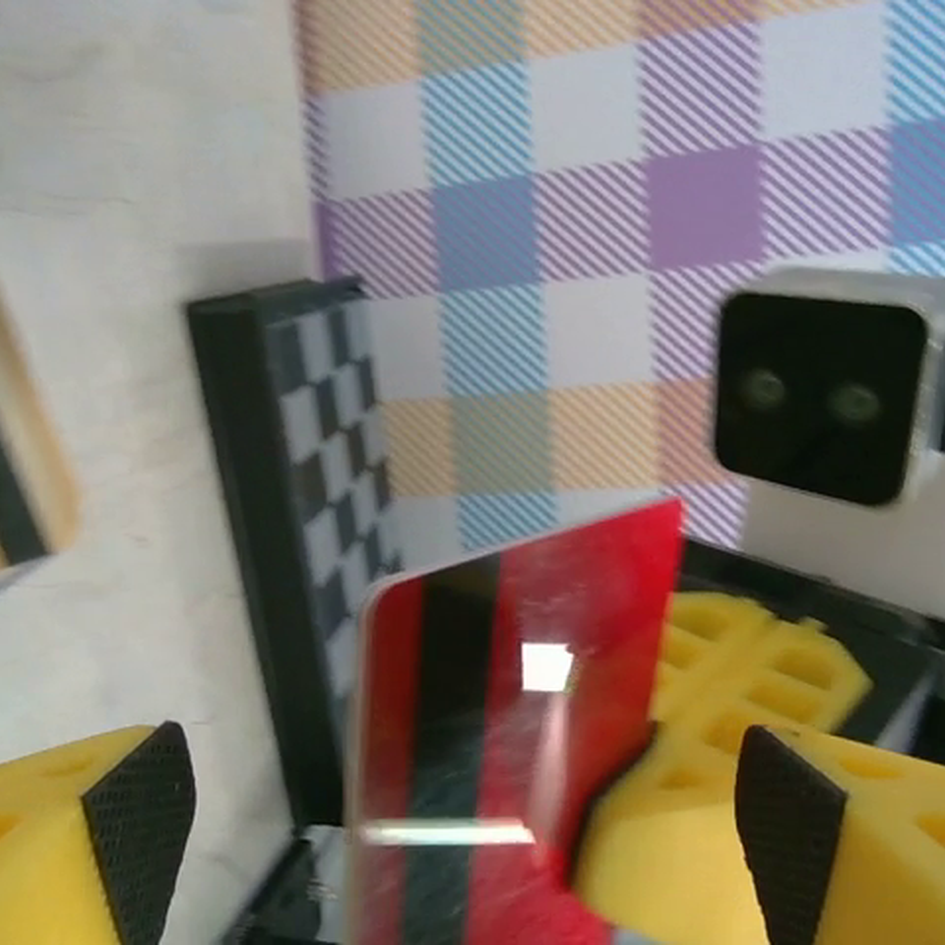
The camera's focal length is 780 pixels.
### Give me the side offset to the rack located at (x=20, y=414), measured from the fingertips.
Just about 12.0 centimetres left.

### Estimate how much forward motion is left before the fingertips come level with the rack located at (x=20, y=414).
12.9 centimetres.

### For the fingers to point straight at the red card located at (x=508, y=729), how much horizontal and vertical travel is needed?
I'd say 0.5 centimetres right and 0.4 centimetres up.

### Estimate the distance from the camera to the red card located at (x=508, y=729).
Maybe 9.3 centimetres.

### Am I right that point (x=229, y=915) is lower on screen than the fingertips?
Yes.

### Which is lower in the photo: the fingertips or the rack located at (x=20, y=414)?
The fingertips are lower in the photo.

